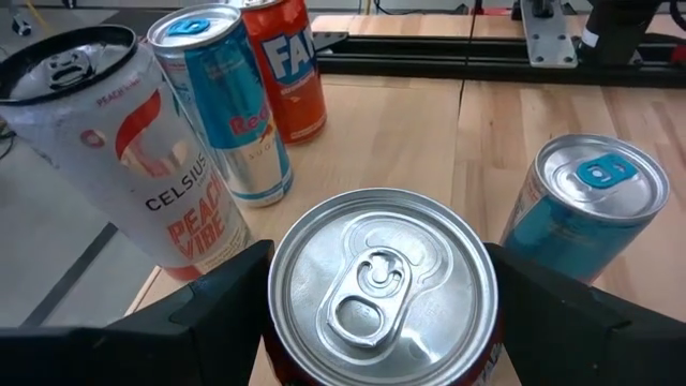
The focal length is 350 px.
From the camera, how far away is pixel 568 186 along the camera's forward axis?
5.96 inches

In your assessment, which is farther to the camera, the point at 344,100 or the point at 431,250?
the point at 344,100

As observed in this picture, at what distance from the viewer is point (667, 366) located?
0.163ft

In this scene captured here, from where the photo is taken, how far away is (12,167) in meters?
1.806

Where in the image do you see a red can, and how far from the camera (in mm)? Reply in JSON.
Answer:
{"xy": [285, 64], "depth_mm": 257}

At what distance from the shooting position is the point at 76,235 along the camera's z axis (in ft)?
4.806

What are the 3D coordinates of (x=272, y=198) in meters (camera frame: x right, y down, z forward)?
(-0.057, 0.002, 0.270)

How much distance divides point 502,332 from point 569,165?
0.342 ft

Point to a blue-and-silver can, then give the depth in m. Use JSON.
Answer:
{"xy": [232, 102], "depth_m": 0.203}

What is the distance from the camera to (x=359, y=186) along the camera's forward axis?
279 mm

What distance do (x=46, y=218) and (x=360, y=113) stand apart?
1.835 meters

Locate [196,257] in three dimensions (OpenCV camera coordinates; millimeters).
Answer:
(-82, 34, 190)

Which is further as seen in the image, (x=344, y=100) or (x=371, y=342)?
(x=344, y=100)

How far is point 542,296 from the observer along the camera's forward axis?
0.075m

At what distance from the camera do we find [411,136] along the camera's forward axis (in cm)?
31.1

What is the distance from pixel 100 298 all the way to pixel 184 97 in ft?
4.594

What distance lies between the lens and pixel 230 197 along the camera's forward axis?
8.10 inches

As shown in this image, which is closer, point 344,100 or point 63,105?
point 63,105

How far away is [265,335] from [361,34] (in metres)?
0.519
